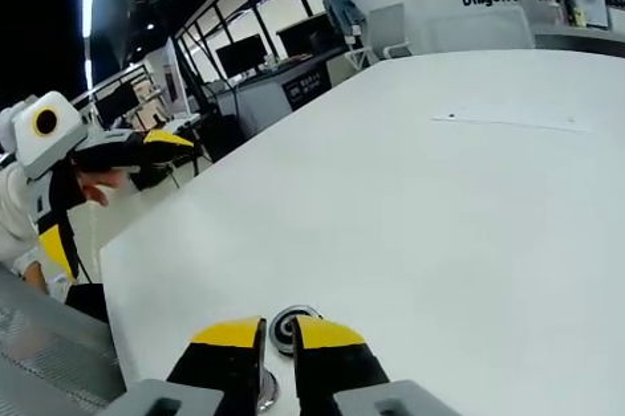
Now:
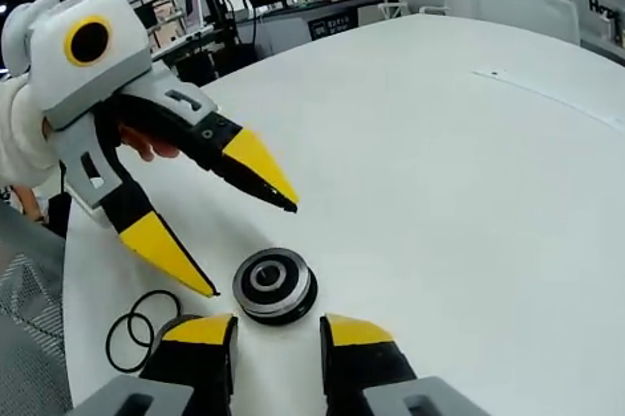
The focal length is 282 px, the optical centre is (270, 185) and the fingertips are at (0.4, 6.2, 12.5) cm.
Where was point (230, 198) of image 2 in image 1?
[241, 267]
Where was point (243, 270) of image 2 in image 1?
[275, 323]
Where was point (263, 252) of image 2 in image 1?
[287, 309]
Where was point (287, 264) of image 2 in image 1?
[303, 314]
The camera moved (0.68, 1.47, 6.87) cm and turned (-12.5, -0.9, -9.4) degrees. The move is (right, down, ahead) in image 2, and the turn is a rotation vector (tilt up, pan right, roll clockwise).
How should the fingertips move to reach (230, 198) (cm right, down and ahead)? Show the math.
Match in image 1: (241, 267)
Lens distortion: small
Corrected for the turn = (241, 267) rotated by (12.5, 0.9, 9.4) degrees = (239, 198)
Parallax in x = 239 - 230 = 9 px, too small to triangulate
Estimated depth ~ 23.6 cm
Right of the camera = (x - centre x) * depth / focal length = (230 - 270) * 23.6 / 282 = -3.3 cm
Down from the camera = (y - centre y) * depth / focal length = (198 - 185) * 23.6 / 282 = 1.1 cm
Offset = (right, down, depth) - fingertips = (-3.3, 1.1, 23.6) - (0.4, 6.2, 12.5) = (-3.7, -5.1, 11.1) cm
Would closing now pinch that exact spot? no
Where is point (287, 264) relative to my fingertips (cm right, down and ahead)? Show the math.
Match in image 1: (303, 314)
Lens distortion: too large to triangulate
Estimated depth ~ 14.2 cm
Right of the camera = (x - centre x) * depth / focal length = (287 - 270) * 14.2 / 282 = 0.9 cm
Down from the camera = (y - centre y) * depth / focal length = (264 - 185) * 14.2 / 282 = 4.0 cm
Offset = (right, down, depth) - fingertips = (0.9, 4.0, 14.2) - (0.4, 6.2, 12.5) = (0.5, -2.2, 1.7) cm
Would closing now pinch that exact spot? no
